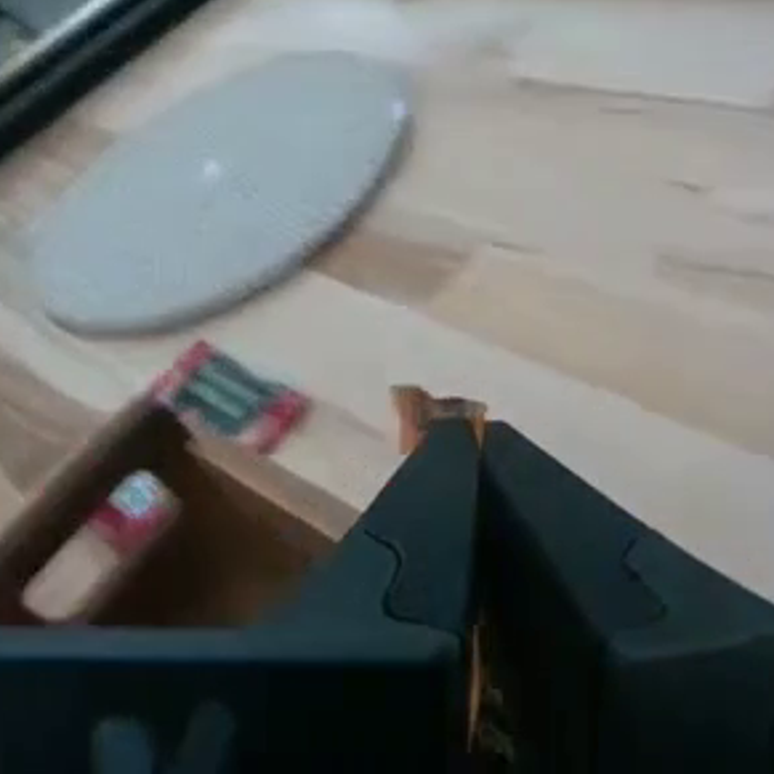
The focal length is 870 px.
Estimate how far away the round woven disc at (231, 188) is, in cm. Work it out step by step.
Actual span ≈ 19.0 cm
Edge pixels: (42, 297), (405, 90)
Apparent span = √((405 − 42)² + (297 − 90)²) = 418 px
Depth = focal length × actual span / apparent span = 870 × 19.0 / 418 = 39.5 cm
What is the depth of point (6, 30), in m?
3.44
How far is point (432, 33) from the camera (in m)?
0.45
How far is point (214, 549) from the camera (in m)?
0.23
